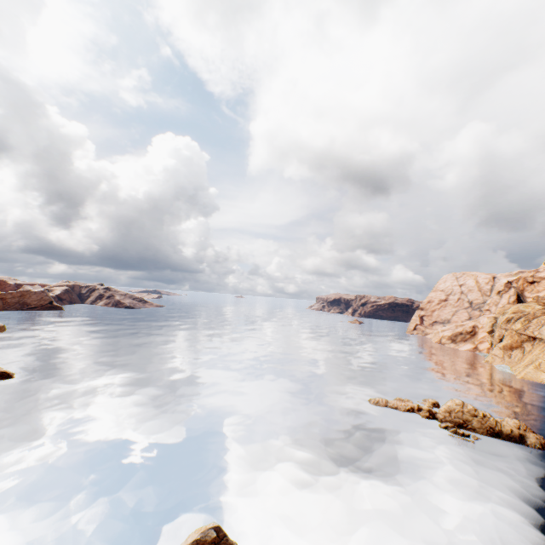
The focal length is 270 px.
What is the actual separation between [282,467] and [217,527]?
7.82m

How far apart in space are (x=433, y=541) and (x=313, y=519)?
686 centimetres

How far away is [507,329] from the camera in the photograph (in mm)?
67062

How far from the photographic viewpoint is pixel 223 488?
61.1 feet

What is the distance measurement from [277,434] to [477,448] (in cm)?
1941

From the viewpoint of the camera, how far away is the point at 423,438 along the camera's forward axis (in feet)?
90.1

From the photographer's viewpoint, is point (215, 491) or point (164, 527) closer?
point (164, 527)

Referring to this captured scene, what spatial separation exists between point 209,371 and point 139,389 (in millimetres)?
11503

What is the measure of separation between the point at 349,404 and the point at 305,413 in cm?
687

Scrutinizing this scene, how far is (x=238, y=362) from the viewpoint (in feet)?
165

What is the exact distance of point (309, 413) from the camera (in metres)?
31.2

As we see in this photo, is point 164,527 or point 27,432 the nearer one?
point 164,527

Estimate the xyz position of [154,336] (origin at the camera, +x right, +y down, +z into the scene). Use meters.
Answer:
(-29.24, 15.94, 67.56)

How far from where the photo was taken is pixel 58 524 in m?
15.0

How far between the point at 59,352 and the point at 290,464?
47329 mm

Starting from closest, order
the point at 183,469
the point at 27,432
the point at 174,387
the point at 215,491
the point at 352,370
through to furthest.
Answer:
the point at 215,491, the point at 183,469, the point at 27,432, the point at 174,387, the point at 352,370

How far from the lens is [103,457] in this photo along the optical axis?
2083cm

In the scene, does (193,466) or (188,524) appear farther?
(193,466)

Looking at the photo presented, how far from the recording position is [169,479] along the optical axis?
62.8 feet

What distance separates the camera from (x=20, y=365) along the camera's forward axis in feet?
130

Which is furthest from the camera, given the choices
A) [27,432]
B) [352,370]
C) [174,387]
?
[352,370]

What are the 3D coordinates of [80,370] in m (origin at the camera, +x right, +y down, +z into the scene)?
(-27.79, 14.23, 39.44)

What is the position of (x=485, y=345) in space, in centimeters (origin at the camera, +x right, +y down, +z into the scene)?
(6165, 2104, 7875)
